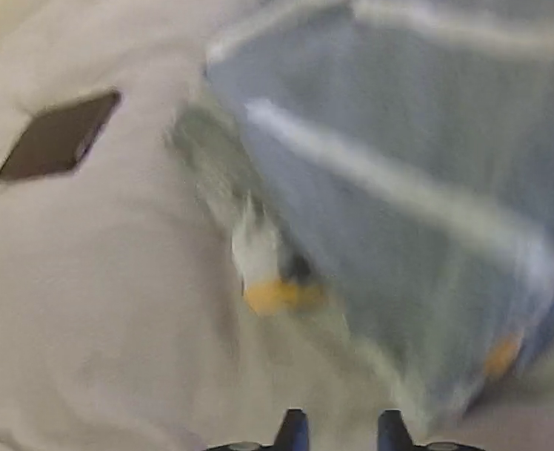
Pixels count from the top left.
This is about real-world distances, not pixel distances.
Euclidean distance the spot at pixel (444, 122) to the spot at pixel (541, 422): 11.4 centimeters.
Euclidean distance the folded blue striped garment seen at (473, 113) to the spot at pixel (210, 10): 28.5 centimeters.
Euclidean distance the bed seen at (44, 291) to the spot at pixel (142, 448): 13.5 centimeters.
